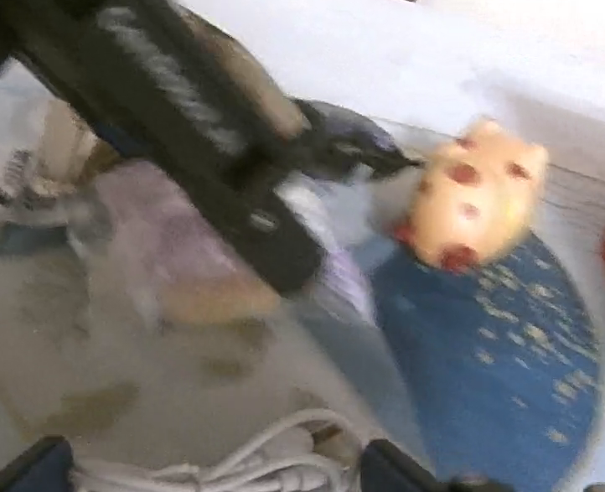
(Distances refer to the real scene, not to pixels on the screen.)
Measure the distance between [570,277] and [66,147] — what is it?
216mm

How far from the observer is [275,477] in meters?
0.15

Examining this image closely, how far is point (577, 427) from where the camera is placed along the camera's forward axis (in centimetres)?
19.5

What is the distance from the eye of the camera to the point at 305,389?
193 millimetres

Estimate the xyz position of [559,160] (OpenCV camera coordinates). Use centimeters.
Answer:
(15.5, -5.4, 35.3)

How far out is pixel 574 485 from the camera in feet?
0.58

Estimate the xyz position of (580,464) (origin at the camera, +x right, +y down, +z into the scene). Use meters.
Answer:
(0.093, 0.069, 0.182)

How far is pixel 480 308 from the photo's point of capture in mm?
231

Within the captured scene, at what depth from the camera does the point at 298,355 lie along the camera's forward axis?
20.2cm

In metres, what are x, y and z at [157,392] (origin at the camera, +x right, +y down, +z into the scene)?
(-0.046, 0.046, 0.190)

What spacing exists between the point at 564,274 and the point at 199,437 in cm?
17.6

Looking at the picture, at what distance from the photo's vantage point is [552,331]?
0.23m

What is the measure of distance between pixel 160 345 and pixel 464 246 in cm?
11.2

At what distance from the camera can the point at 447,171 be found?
0.738 feet

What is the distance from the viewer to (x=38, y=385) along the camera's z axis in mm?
185

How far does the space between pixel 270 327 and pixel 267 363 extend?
0.047 ft

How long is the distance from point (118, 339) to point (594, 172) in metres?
0.29
